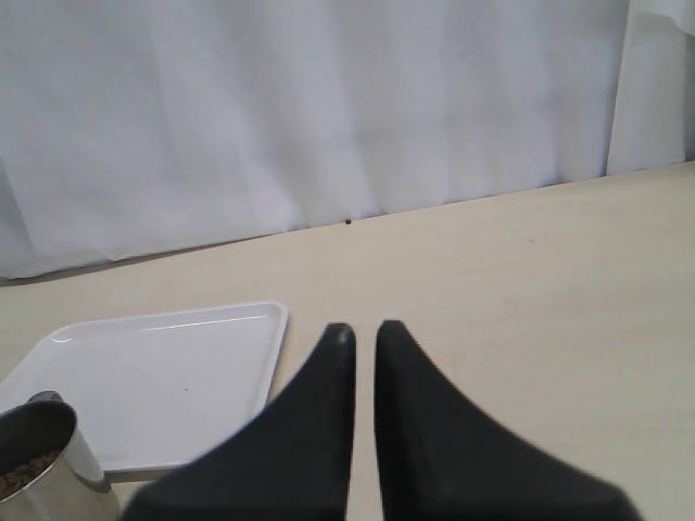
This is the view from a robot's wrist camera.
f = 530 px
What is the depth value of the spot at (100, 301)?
24in
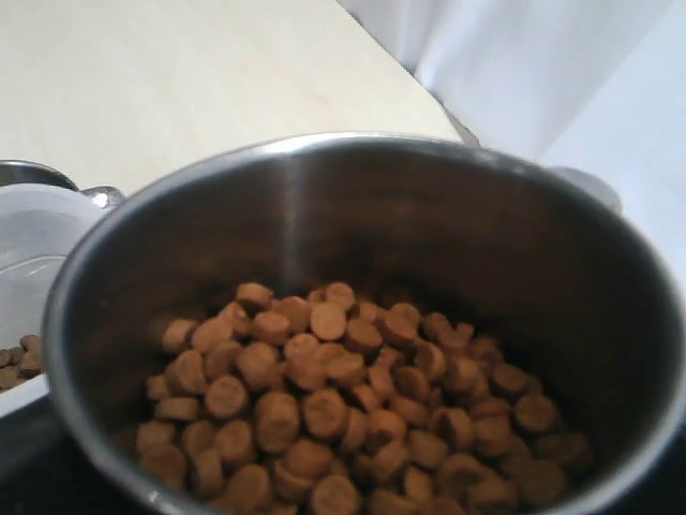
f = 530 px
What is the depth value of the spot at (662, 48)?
15in
